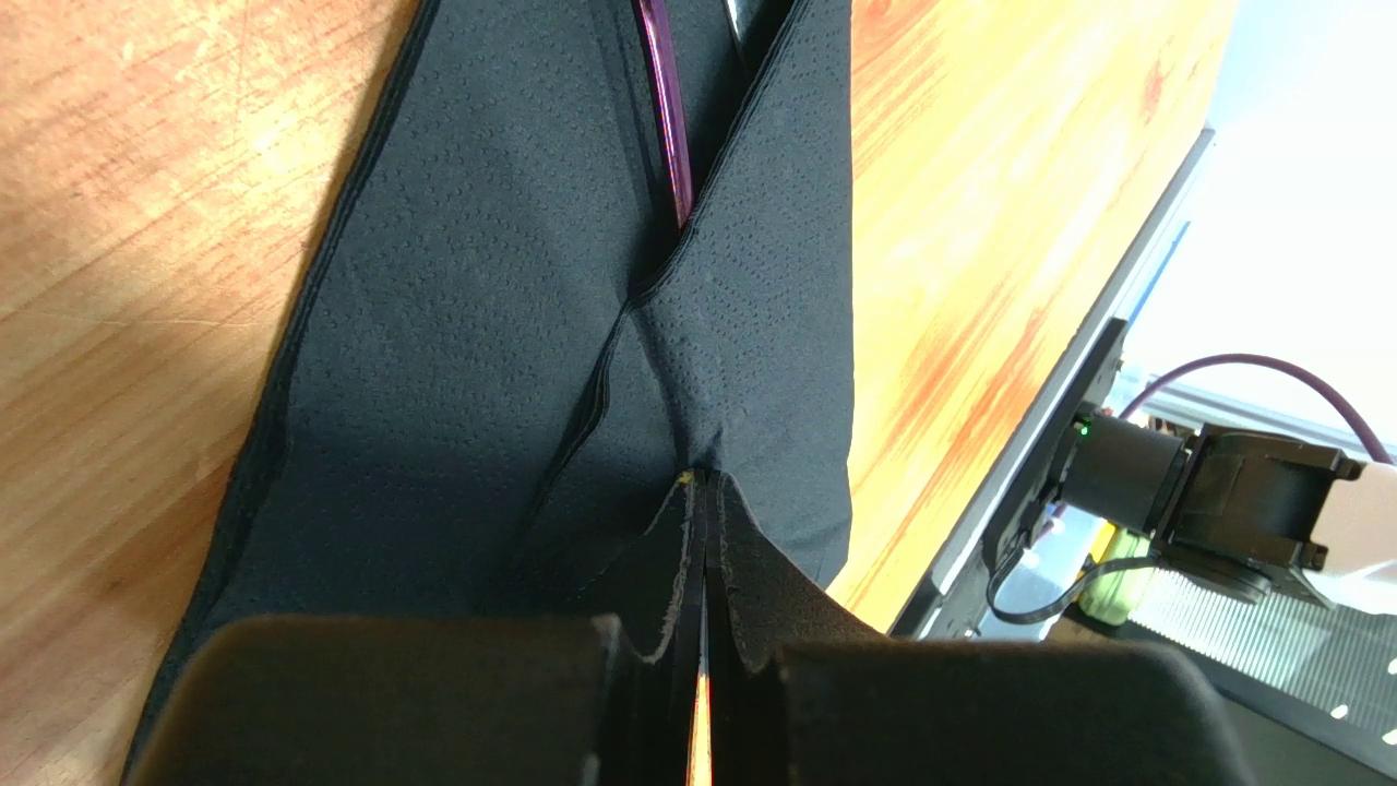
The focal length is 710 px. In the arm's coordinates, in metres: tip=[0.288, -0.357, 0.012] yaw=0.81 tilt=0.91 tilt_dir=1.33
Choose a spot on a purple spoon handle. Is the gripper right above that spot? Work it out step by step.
Purple spoon handle: at (666, 99)
Going straight down, the gripper lands at: (695, 484)
Gap right in the image ≈ -0.010 m
Gap up in the image ≈ 0.076 m
Image right, in the arm's axes = (cos(yaw), sin(yaw)) = (cos(0.81), sin(0.81)) = (0.689, 0.724)
Image up, in the arm's axes = (-sin(yaw), cos(yaw)) = (-0.724, 0.689)
Move = gap right × image right + gap up × image up = -0.010 × (0.689, 0.724) + 0.076 × (-0.724, 0.689) = (-0.062, 0.045) m
Target = tip + move = (0.288, -0.357) + (-0.062, 0.045) = (0.226, -0.312) m
Length of the move = √((-0.062)² + 0.045²) = 0.077 m
Lined up (within 0.02 m)? 0.077 ≥ 0.02, so no
